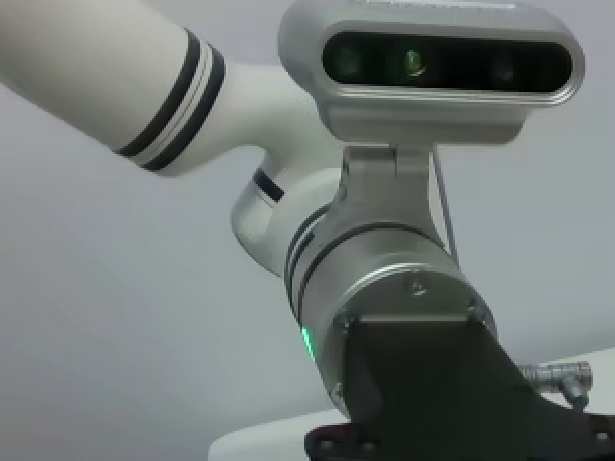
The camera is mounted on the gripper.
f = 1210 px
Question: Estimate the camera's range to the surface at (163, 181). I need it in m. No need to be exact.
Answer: 0.81

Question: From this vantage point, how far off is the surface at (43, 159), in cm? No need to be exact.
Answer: 81

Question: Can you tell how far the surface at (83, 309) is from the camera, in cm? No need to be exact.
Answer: 82

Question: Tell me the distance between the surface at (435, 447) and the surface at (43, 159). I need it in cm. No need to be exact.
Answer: 53

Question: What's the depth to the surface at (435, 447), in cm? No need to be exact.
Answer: 32

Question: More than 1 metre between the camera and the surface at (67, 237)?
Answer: nope

